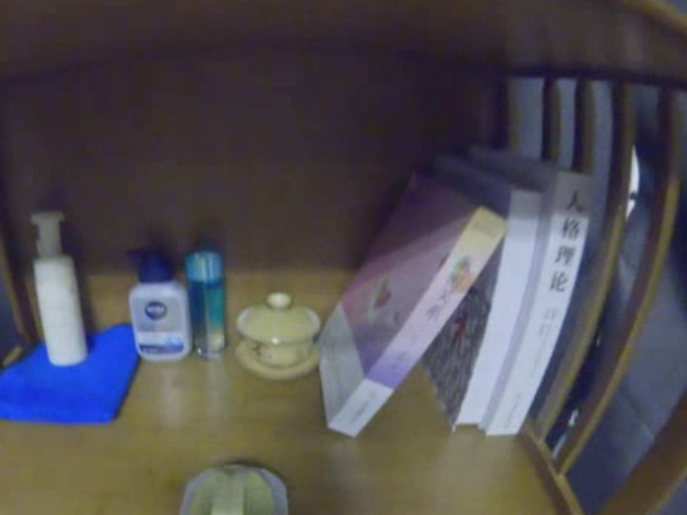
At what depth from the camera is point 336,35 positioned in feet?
1.11

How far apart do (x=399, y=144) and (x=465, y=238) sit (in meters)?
0.18

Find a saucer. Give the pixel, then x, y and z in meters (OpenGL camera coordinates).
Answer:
(278, 373), at (-0.063, -0.132, -0.463)

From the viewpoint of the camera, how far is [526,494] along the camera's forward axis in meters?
0.34

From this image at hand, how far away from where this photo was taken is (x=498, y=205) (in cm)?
35.3

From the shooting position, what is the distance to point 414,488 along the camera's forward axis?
1.112 feet

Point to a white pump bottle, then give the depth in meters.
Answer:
(57, 291), 0.421 meters

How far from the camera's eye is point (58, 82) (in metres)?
0.39

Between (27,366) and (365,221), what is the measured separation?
1.294 ft

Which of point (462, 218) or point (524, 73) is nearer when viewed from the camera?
point (462, 218)

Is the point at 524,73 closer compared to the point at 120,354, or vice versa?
the point at 524,73

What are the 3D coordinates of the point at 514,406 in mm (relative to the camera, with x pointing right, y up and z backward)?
(164, -141, -399)

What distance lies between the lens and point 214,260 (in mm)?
452

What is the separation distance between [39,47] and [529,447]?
1.764ft

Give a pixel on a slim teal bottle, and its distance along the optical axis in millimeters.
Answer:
(205, 299), 470 millimeters

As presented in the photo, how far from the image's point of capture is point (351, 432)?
0.40m

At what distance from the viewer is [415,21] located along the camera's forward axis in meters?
0.27

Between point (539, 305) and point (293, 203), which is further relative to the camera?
point (293, 203)

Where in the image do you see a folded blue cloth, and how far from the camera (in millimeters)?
[66, 388], 378 millimeters

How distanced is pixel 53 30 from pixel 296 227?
0.32 m

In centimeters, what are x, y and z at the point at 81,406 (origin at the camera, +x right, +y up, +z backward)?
(-23.5, -15.4, -37.0)

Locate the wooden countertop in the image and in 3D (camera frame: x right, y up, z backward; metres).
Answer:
(386, 500), at (0.045, -0.206, -0.324)
